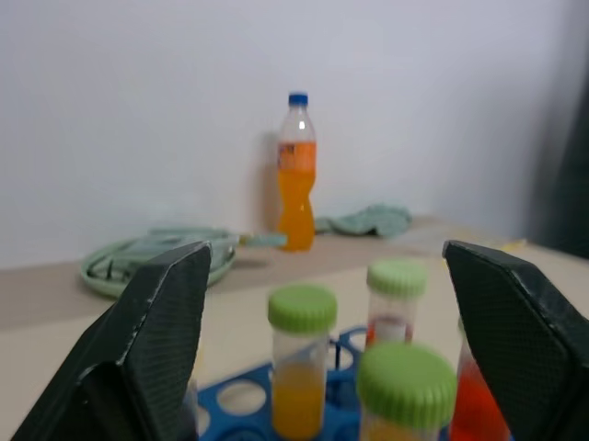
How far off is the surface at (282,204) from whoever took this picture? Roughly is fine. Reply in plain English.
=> The estimated depth of the surface at (282,204) from the camera is 60 cm.
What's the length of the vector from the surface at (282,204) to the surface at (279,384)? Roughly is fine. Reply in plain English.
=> The 3D distance between the surface at (282,204) and the surface at (279,384) comes to 43 cm.
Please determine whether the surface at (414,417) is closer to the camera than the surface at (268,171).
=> yes
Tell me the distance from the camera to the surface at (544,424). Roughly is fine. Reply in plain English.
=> The surface at (544,424) has a depth from the camera of 6 cm.
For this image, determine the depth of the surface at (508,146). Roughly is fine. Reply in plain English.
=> From the lens, the surface at (508,146) is about 94 cm away.
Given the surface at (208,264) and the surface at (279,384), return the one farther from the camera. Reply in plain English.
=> Of the two, the surface at (208,264) and the surface at (279,384), the farther is the surface at (279,384).
